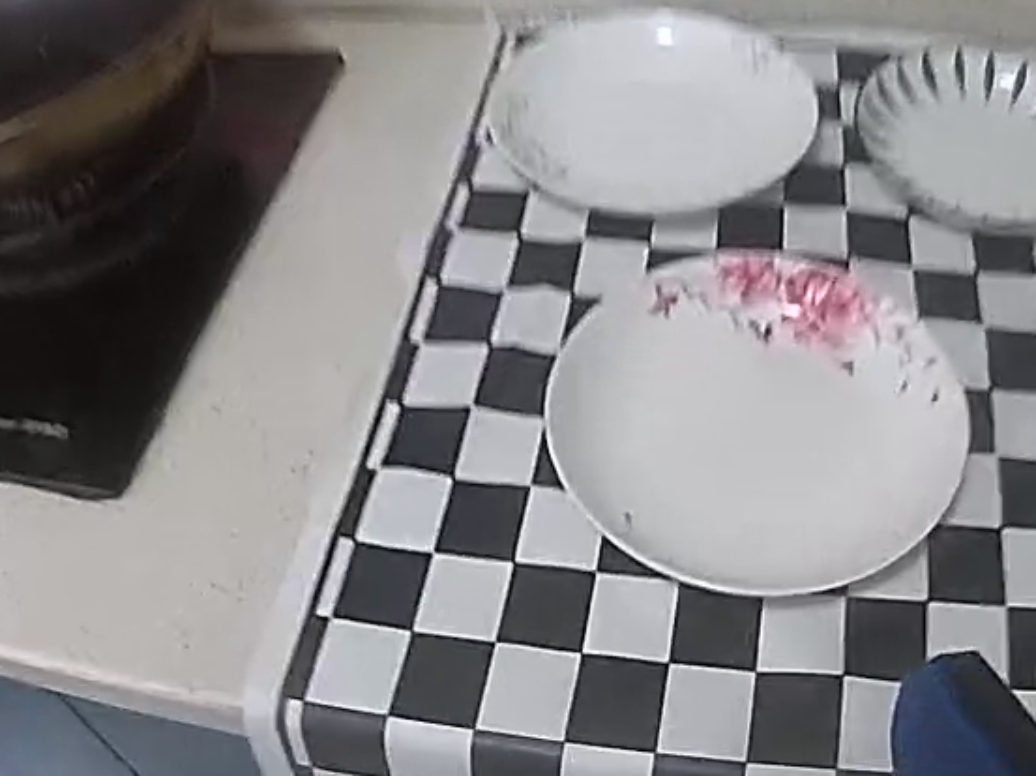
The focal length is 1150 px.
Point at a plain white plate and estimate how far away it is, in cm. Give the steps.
Pixel: (656, 135)
Opposite edges: (489, 114), (819, 114)
Apparent size = 819 − 489 = 330 px
Physical size ≈ 21.7 cm
Distance from the camera = focal length × physical size ÷ apparent size = 1150 × 21.7 ÷ 330 = 75.6 cm
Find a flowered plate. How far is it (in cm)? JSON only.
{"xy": [759, 432], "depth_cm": 55.9}
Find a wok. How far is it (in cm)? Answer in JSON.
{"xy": [10, 75], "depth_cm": 76.7}
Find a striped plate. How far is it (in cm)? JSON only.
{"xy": [988, 135], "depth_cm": 69.0}
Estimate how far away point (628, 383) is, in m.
0.583
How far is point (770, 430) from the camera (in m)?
0.558
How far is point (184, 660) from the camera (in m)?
0.516
